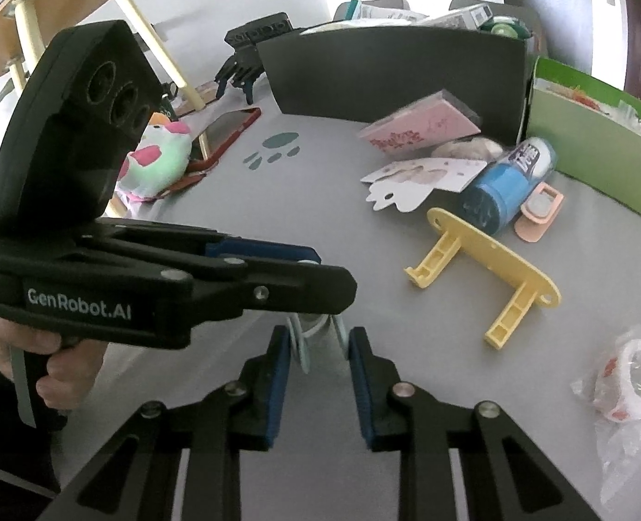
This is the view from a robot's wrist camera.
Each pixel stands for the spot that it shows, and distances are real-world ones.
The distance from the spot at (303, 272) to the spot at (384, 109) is 24cm.
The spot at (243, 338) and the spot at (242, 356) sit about 1cm from each other.
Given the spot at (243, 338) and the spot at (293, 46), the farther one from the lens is the spot at (293, 46).
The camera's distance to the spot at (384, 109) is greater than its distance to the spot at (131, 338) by 20cm.
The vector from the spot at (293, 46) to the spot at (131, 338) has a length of 34cm.
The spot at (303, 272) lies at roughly 9cm from the camera.
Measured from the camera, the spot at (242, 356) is 15cm away.
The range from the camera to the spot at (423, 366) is 12cm.
